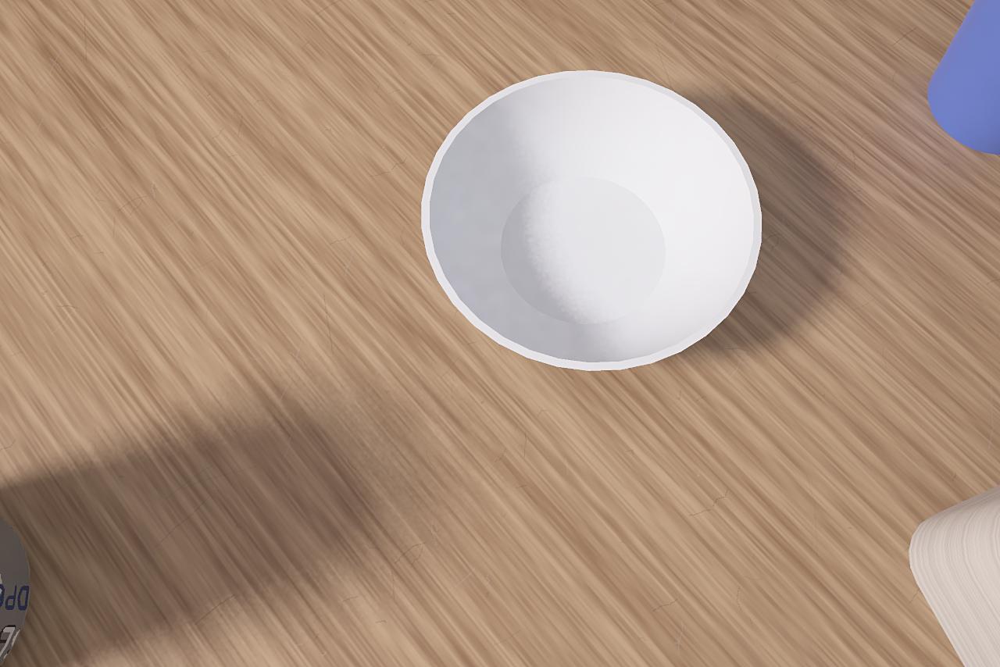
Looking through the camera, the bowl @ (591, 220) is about 32.3 cm away.
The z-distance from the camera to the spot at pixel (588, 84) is 31.2 cm.
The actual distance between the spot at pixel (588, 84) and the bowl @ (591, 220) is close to 5.4 cm.
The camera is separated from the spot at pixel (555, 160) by 32.8 cm.
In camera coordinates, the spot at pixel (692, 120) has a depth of 30.6 cm.
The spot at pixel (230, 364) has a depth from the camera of 30.6 cm.
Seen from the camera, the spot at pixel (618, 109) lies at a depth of 31.7 cm.
